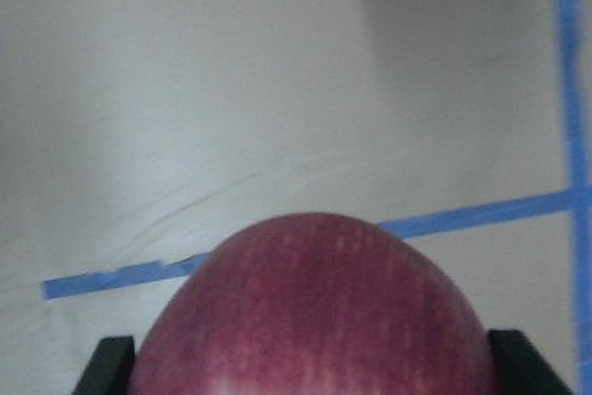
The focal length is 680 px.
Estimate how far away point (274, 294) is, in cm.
14.0
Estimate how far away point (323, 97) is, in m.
0.294
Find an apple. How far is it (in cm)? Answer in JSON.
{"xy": [317, 344], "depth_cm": 13.0}
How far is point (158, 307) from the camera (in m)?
0.324
